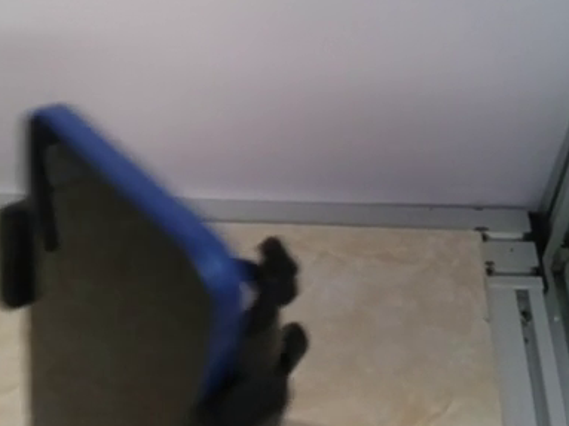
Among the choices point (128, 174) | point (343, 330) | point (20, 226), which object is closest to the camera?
point (128, 174)

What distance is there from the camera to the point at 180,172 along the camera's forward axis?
514mm

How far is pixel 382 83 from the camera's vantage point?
45.2 centimetres

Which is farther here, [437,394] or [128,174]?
[437,394]

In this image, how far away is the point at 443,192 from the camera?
1.703 ft

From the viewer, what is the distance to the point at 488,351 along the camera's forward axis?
0.432 meters

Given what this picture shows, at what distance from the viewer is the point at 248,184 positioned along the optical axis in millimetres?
521

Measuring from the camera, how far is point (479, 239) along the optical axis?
48.8 centimetres

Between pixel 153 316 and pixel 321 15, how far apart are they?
299 mm

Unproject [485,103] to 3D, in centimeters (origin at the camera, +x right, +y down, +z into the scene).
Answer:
(12.4, -6.7, 46.0)

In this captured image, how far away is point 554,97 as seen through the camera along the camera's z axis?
0.453 meters

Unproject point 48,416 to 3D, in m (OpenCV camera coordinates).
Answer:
(-0.072, 0.063, 0.221)

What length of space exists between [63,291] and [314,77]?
29.6 cm

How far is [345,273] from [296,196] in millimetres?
81

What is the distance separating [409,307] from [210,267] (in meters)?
0.333

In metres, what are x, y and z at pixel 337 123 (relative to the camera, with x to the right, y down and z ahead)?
(0.034, -0.056, 0.477)

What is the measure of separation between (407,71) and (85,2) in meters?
0.192

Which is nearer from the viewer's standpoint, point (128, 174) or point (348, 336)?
point (128, 174)

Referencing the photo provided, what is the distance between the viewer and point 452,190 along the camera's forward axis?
0.517 metres

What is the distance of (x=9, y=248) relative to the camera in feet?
0.630

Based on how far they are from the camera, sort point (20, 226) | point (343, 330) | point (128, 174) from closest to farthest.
point (128, 174), point (20, 226), point (343, 330)

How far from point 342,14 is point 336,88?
0.173 feet

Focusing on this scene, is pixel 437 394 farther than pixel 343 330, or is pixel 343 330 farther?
pixel 343 330
